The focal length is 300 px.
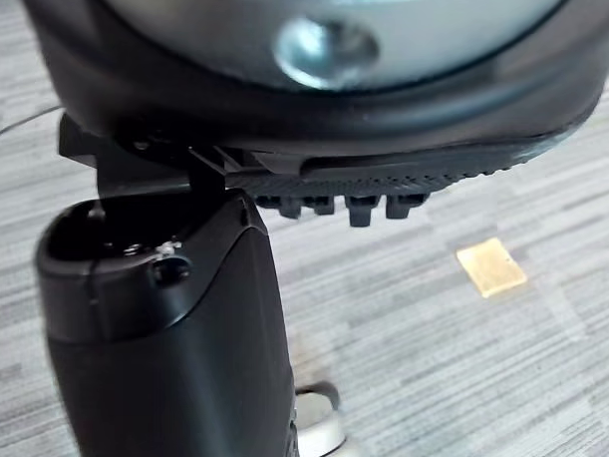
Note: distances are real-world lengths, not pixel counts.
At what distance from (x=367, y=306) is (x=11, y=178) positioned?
0.94m

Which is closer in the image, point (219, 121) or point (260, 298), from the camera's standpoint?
point (219, 121)

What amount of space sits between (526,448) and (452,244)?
39.4 cm

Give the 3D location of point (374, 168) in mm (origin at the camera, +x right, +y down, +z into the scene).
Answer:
(18, -15, 76)

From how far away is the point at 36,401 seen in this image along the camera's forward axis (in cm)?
55.8

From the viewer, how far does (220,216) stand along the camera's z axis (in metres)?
0.06

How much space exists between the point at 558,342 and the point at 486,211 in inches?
12.13

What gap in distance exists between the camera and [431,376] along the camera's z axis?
1.852 feet

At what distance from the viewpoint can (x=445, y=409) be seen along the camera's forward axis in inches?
21.30

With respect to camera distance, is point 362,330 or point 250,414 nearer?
point 250,414

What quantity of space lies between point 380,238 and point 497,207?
1.003 feet

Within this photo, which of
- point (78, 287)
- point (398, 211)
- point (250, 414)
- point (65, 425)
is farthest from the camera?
point (65, 425)

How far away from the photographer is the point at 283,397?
8.9cm

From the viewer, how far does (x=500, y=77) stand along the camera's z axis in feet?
0.17

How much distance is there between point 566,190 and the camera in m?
0.73

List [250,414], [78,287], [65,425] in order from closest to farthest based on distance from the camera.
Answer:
[78,287] → [250,414] → [65,425]

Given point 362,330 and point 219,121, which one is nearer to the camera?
point 219,121

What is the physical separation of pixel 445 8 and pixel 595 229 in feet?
3.03

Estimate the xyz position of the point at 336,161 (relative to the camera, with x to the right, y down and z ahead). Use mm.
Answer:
(8, -17, 73)

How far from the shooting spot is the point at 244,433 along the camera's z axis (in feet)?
0.23

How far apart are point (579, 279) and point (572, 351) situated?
16.3 centimetres

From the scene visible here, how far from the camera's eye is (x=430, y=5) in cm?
4.4

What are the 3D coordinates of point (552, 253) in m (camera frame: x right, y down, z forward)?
(0.564, 0.058, 0.663)
